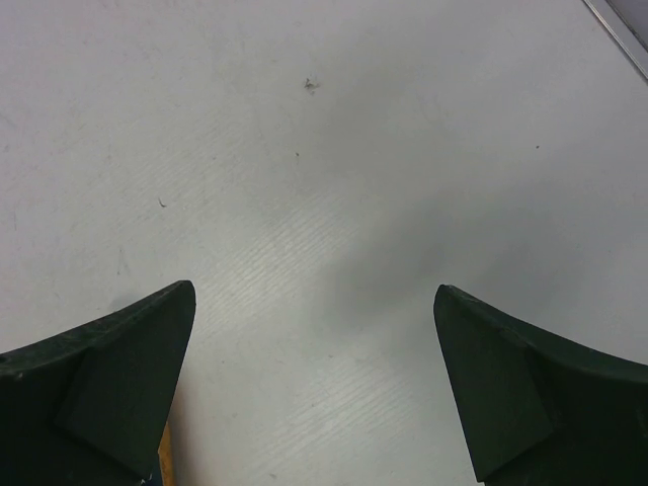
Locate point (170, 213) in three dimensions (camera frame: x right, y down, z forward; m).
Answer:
(-0.116, -0.022, 0.305)

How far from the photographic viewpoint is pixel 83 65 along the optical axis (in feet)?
1.034

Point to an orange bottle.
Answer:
[162, 456]

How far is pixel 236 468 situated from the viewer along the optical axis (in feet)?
0.981

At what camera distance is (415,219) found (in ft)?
0.923

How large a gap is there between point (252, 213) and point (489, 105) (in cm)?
18.4

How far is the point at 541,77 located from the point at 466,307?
0.747ft

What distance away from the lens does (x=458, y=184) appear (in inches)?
10.92

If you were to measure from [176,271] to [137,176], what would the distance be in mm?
81

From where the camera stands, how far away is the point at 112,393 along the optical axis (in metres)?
0.090

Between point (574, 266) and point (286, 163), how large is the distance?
0.213m

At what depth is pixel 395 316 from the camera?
28.3 cm

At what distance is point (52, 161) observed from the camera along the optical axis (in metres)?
0.319

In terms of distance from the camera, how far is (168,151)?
306mm

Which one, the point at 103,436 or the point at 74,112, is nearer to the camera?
the point at 103,436

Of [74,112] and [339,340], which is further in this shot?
[74,112]

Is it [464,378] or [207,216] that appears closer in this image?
[464,378]

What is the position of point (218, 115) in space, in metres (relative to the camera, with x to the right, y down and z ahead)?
(-0.078, -0.095, 0.300)
